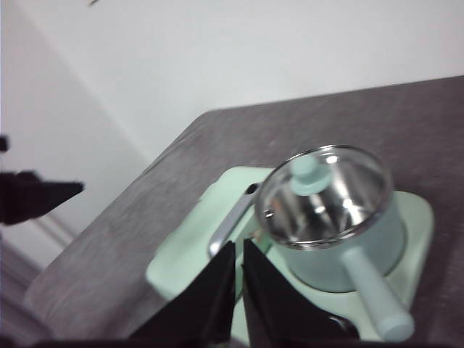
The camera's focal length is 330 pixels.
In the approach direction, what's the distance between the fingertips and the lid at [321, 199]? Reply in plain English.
Still 22.2 cm.
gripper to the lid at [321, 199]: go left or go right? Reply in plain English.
Looks like right.
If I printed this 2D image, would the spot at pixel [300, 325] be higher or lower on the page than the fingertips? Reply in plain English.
In the 2D image, the spot at pixel [300, 325] appears lower than the fingertips.
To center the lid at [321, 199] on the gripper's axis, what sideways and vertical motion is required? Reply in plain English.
You'd move 9.2 cm right and 8.6 cm down.
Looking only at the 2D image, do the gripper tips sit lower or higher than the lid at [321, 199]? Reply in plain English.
The gripper tips are lower in the 2D image.
